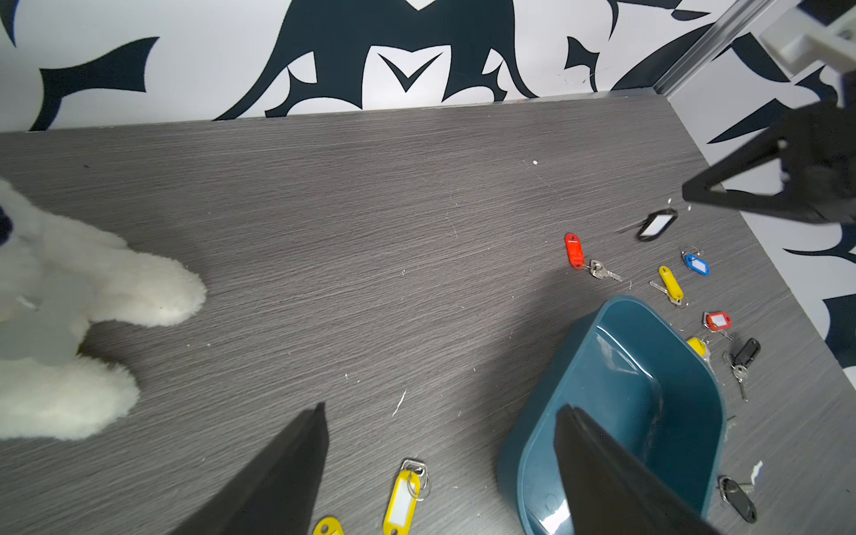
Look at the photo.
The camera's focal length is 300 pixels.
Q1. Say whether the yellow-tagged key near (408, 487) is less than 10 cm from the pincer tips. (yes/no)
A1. No.

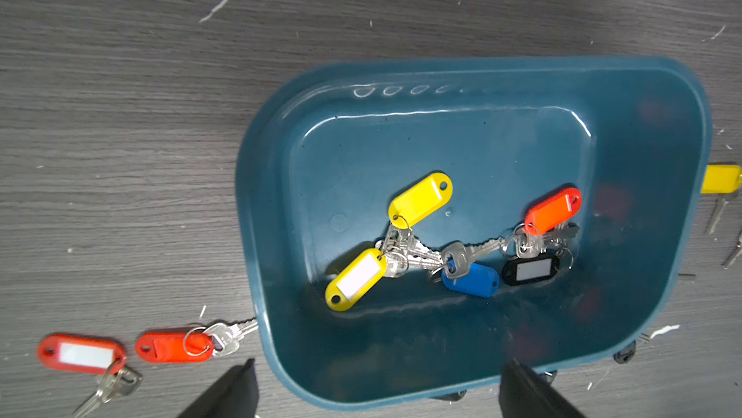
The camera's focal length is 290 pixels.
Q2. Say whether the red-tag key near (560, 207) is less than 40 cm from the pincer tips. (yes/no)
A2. Yes.

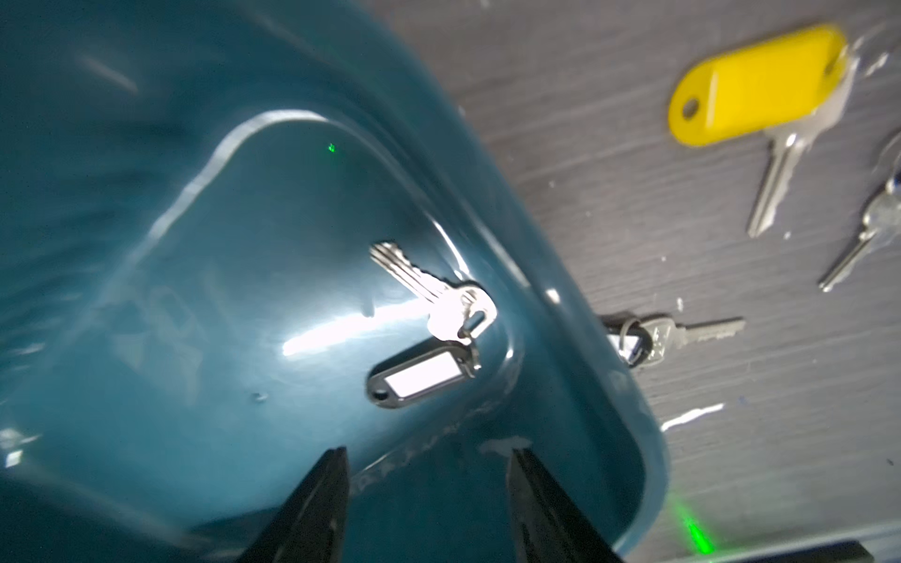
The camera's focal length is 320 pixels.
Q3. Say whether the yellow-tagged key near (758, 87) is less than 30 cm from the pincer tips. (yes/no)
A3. Yes.

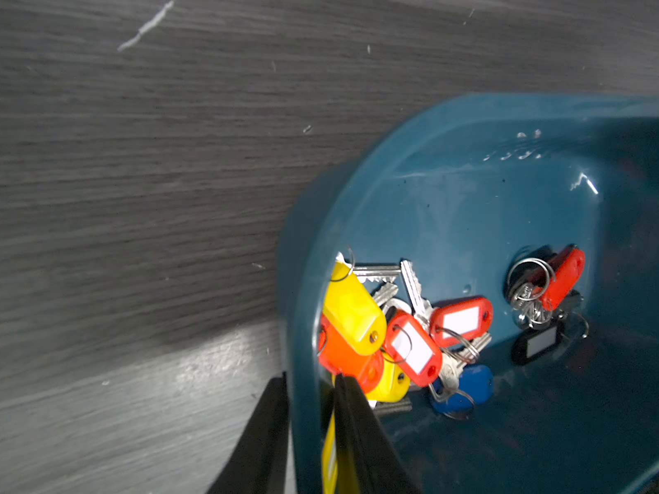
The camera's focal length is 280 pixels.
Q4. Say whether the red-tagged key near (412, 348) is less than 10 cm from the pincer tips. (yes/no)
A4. Yes.

